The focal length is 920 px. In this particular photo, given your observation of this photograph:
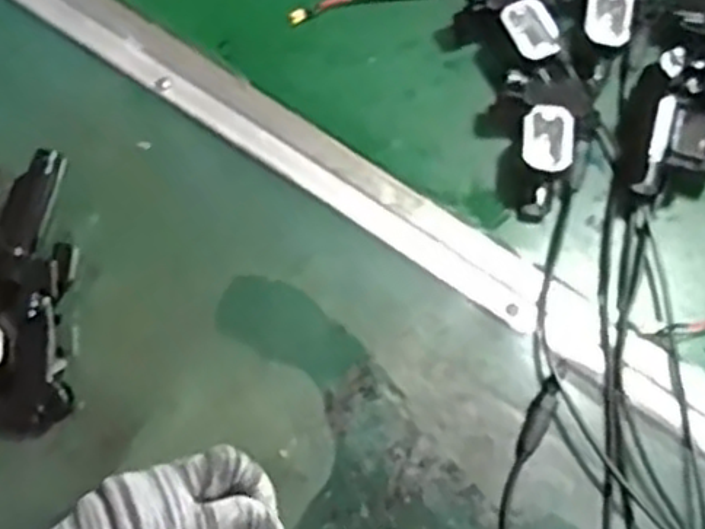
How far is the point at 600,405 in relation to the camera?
512 mm

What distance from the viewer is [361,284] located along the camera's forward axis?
20.72 inches

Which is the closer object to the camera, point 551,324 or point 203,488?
point 203,488

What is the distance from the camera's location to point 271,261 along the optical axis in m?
0.537

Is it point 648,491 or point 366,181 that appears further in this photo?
point 366,181

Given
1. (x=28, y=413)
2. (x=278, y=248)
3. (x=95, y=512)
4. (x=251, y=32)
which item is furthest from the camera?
(x=251, y=32)

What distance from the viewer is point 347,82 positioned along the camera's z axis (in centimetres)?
59.8

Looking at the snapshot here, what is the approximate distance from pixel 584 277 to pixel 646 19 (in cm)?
18.4

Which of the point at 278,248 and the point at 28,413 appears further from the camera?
the point at 278,248

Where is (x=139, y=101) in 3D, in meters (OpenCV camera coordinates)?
(-0.134, -0.102, 0.572)

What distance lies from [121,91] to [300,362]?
0.684 feet

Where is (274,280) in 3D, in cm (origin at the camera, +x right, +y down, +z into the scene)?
(-4.5, 0.9, 53.3)

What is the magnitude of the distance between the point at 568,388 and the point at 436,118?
0.617 ft

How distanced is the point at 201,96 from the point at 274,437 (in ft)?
0.726

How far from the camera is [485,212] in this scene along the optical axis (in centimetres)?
55.6

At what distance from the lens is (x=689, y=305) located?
0.534m

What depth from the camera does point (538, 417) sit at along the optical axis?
1.647 feet

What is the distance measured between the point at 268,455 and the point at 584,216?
0.233 metres

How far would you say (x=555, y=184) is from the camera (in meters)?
0.558

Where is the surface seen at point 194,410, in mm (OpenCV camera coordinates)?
(-86, 79, 502)

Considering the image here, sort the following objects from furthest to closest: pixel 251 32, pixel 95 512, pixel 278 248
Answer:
pixel 251 32 → pixel 278 248 → pixel 95 512

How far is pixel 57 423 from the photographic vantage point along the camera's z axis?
1.677ft

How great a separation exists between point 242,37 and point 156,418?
0.259 meters
